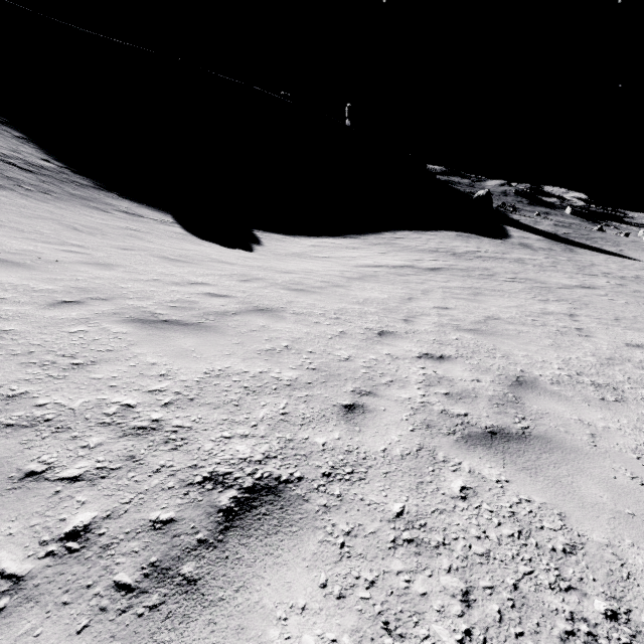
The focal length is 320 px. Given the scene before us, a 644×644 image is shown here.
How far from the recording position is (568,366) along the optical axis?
538 cm

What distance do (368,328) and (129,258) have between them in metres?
6.63

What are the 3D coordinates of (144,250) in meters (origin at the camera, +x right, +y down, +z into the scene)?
(-5.52, -2.23, 10.00)

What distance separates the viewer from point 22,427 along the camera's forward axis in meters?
2.11

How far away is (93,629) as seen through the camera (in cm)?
126

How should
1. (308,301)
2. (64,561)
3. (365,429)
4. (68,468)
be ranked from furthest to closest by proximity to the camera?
(308,301) → (365,429) → (68,468) → (64,561)

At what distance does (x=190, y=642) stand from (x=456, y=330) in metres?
6.34

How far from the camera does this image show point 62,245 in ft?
26.4

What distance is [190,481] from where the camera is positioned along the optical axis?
1964mm

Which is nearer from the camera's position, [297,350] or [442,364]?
[297,350]

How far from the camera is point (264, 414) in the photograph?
9.04ft

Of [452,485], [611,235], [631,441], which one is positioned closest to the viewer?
[452,485]

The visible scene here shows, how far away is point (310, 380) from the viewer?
3.49 meters

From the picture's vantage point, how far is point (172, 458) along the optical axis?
209 centimetres

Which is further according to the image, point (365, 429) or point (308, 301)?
point (308, 301)

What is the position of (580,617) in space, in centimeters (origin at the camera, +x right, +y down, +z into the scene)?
(131, 150, 163)

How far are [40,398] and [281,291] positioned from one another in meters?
5.56

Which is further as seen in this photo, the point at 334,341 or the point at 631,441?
the point at 334,341

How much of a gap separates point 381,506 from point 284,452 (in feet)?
2.48

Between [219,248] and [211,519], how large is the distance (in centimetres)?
1463

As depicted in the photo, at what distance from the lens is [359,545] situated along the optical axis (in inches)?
70.7

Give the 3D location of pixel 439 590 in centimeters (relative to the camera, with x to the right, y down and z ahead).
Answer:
(60, 137, 164)

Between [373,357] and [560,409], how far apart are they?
226cm
